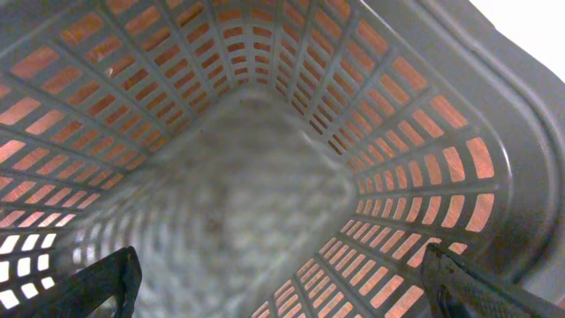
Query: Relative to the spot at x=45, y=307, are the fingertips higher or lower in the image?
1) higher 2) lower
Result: 1
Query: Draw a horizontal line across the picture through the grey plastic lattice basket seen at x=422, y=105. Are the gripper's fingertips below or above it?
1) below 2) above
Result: 1
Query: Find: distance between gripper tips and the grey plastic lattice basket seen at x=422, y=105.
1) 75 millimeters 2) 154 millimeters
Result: 2
